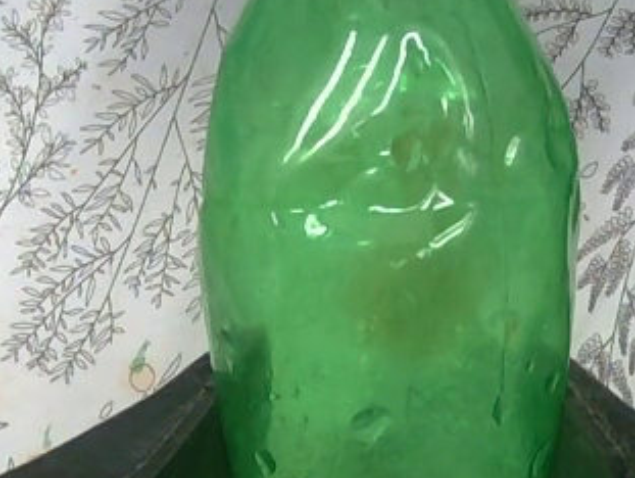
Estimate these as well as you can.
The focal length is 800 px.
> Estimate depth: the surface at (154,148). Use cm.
27.1cm
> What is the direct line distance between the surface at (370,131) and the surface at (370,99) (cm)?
0.4cm
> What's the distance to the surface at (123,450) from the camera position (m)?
0.094m
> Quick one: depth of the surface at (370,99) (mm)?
96mm
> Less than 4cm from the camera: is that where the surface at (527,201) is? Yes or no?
no
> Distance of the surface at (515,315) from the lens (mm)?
100mm
